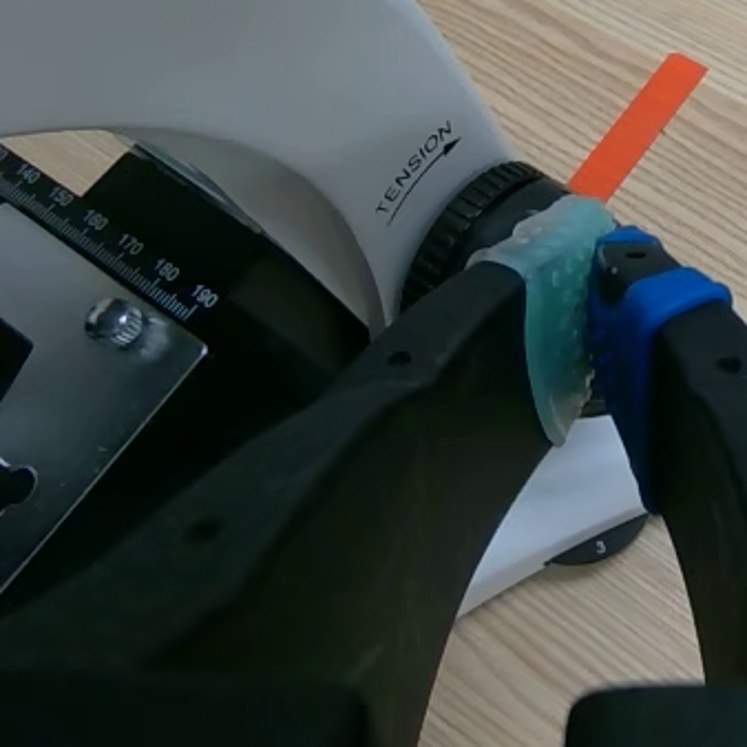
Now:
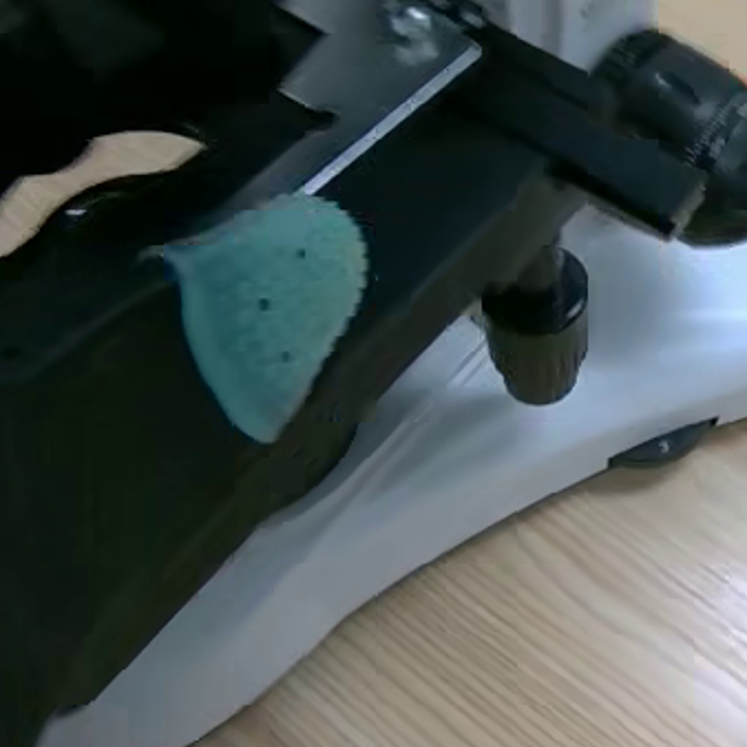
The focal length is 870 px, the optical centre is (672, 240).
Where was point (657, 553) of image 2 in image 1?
[604, 646]
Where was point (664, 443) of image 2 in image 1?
[599, 542]
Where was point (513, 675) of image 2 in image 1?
out of view
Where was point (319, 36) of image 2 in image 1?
[27, 340]
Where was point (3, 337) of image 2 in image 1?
on the gripper
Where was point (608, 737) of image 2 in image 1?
out of view
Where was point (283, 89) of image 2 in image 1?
out of view
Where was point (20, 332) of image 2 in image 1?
on the gripper
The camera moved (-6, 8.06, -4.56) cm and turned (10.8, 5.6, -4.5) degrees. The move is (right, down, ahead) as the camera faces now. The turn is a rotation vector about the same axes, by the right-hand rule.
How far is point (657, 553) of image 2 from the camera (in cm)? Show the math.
Same point in image 1: (604, 646)
Lens distortion: small
Corrected for the turn = (604, 646) rotated by (-10.8, -5.6, 4.5) degrees = (461, 865)
Disparity in y = 865 − 553 = 312 px
Pixels from centre = 865 − 240 = 625 px
Depth = (focal length × move down − pixels from centre × move ahead) / disparity = (870 × 8.06 − 625 × (-4.56)) / 312 = (7012.2 − (-2850)) / 312 = 9862.2 / 312 = 31.6 cm
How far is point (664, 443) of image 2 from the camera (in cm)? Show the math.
Same point in image 1: (599, 542)
Lens distortion: small
Corrected for the turn = (599, 542) rotated by (-10.8, -5.6, 4.5) degrees = (469, 736)
Disparity in y = 736 − 443 = 293 px
Pixels from centre = 736 − 240 = 496 px
Depth = (focal length × move down − pixels from centre × move ahead) / disparity = (870 × 8.06 − 496 × (-4.56)) / 293 = (7012.2 − (-2261.76)) / 293 = 9273.96 / 293 = 31.7 cm
